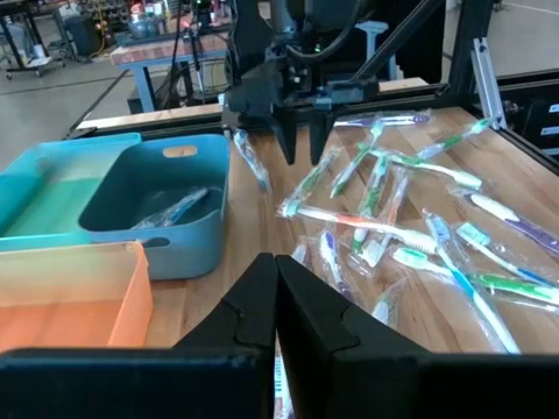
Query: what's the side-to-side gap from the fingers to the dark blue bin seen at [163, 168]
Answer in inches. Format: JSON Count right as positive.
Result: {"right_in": -4.7}
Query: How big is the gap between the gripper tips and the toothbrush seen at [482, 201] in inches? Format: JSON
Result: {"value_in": 16.3}
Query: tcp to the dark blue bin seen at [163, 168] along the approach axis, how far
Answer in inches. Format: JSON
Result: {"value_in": 16.6}
